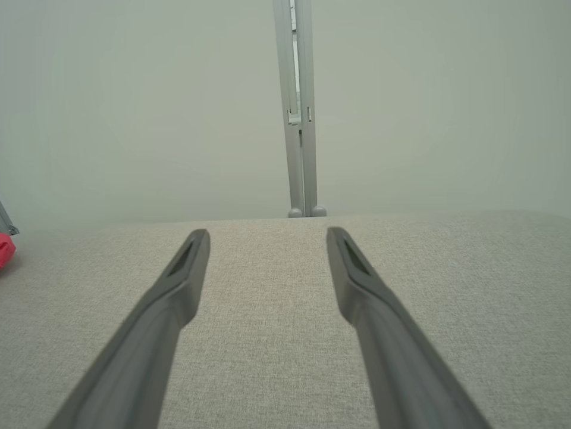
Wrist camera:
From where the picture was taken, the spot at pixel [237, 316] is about 0.286 metres away.
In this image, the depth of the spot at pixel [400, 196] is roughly 0.792 metres.
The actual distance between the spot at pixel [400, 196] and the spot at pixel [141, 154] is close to 0.700 metres.
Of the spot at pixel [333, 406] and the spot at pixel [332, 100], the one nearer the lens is the spot at pixel [333, 406].
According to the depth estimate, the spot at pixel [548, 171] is 0.743 metres from the camera.
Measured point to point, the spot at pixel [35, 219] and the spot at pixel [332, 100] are 0.991 metres apart.
